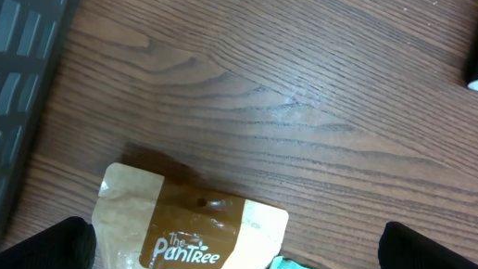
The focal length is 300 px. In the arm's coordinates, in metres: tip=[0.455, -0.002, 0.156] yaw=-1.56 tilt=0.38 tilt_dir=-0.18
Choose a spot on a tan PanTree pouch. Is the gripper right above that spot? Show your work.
Tan PanTree pouch: pixel (190, 238)
Going straight down, the gripper lands at: (217, 153)
Offset right in the image ~ -0.021 m
Offset up in the image ~ -0.060 m
Image right, in the arm's axes = (cos(yaw), sin(yaw)) = (cos(-1.56), sin(-1.56)) = (0.011, -1.000)
Image up, in the arm's axes = (-sin(yaw), cos(yaw)) = (1.000, 0.011)
Move = offset right * image right + offset up * image up = -0.021 * (0.011, -1.000) + (-0.060) * (1.000, 0.011) = (-0.060, 0.020) m
Goal = tip + move = (0.455, -0.002) + (-0.060, 0.020) = (0.395, 0.018) m
Length of the move = sqrt((-0.060)**2 + 0.020**2) = 0.063 m
Lined up (within 0.02 m)? 0.063 >= 0.02, so no
